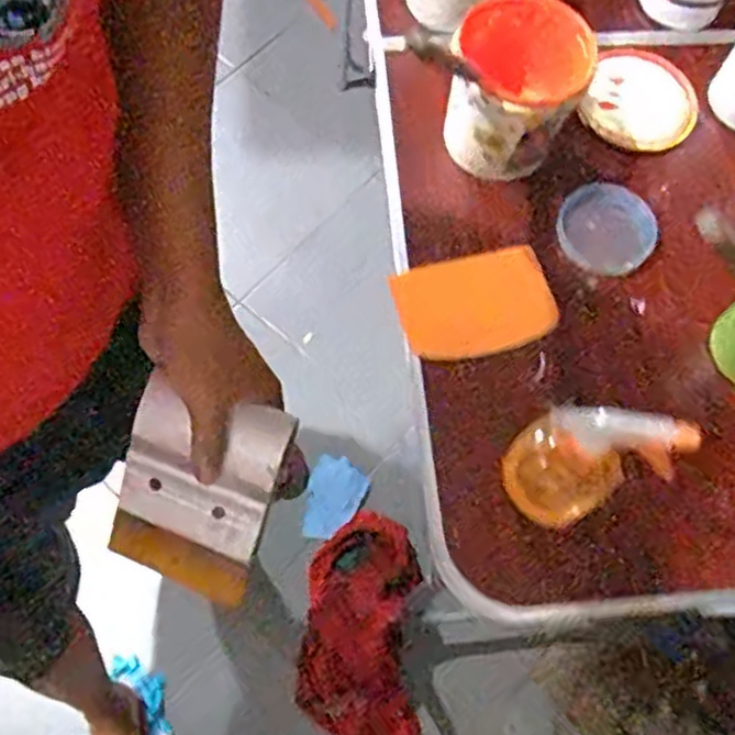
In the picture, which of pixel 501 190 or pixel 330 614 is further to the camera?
pixel 330 614

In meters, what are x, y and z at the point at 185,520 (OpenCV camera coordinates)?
(-0.116, 0.097, 0.490)

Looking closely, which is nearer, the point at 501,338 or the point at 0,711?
the point at 501,338

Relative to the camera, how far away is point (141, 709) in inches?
46.38

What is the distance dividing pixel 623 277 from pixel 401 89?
0.305 m

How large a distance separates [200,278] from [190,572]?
0.626 ft

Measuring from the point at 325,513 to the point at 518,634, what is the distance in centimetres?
36.3

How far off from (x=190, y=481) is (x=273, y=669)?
33.27 inches

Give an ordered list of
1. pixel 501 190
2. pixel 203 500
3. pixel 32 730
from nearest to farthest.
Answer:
pixel 203 500, pixel 501 190, pixel 32 730

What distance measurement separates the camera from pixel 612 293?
729 mm

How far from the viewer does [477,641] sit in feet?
4.090

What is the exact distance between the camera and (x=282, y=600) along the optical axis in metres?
1.260

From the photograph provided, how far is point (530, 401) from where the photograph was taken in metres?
0.714

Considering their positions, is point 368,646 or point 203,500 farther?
point 368,646

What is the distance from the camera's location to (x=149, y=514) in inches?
19.42

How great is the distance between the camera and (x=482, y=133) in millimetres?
718

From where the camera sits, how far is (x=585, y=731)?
1231mm

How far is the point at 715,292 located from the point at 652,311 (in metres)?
0.056

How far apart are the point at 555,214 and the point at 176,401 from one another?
44.1cm

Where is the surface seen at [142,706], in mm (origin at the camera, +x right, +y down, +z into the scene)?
(-342, 515, 1179)

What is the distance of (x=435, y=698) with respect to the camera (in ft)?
4.044

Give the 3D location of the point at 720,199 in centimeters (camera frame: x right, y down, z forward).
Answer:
(33.8, -16.2, 75.0)

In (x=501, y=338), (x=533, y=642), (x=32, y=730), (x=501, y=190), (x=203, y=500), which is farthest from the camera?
(x=533, y=642)
